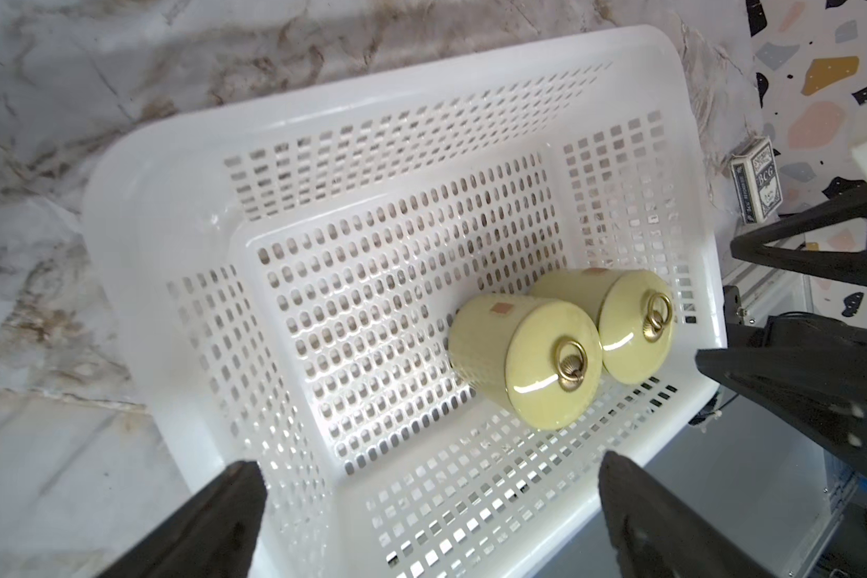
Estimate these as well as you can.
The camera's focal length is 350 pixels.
Relative to the camera, the white basket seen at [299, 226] sits at a depth of 24 centimeters.
With respect to the fingers, the white basket is located on the left.
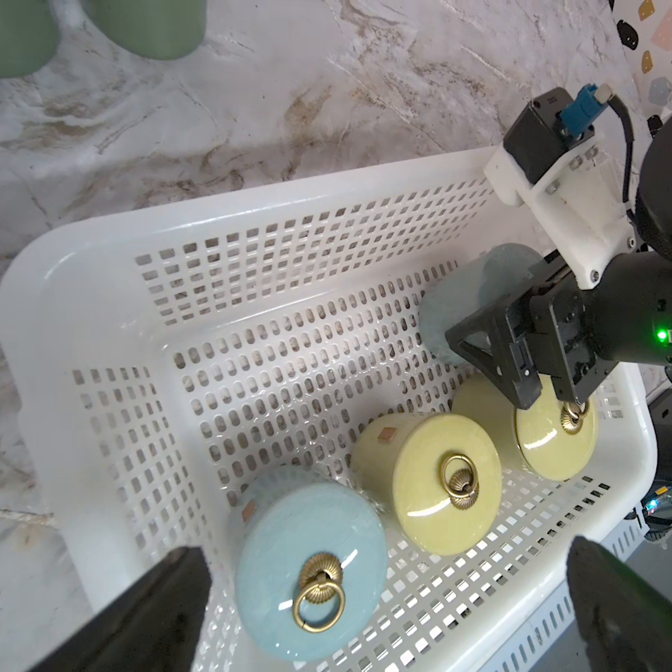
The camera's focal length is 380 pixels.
Relative to the camera, the white basket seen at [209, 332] sits at a depth of 26 centimeters.
With respect to the fingers, the blue canister seen at [310, 577] is located on the left.
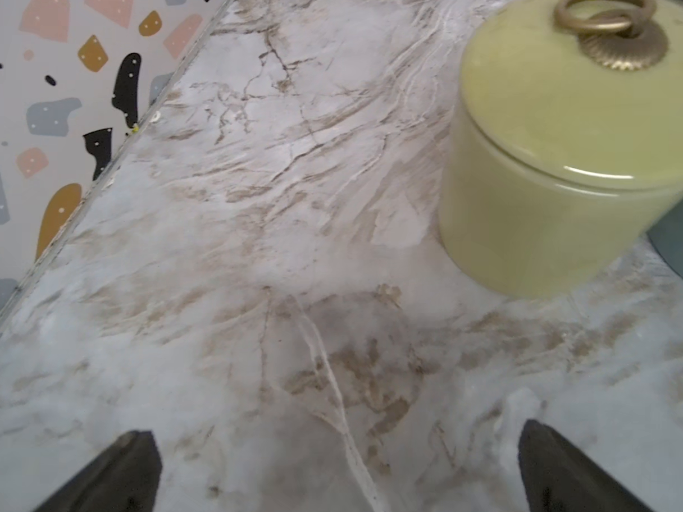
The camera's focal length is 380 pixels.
Relative to the camera, the pale yellow tea canister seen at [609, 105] sits at a depth of 10 centimeters.
With respect to the fingers, the pale yellow tea canister is located on the right.
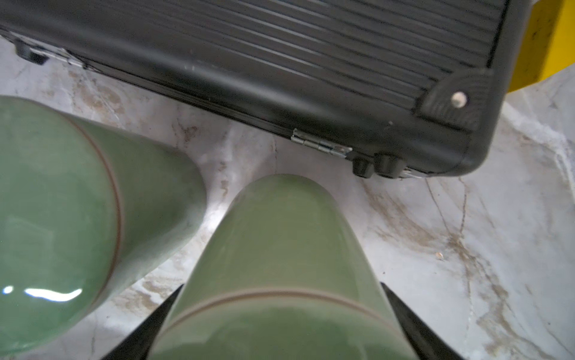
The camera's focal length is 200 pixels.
Relative to the camera, the green canister seen at [102, 194] sits at a depth of 6 centimeters.
With respect to the fingers, the green canister seen at [102, 194] is located on the left.
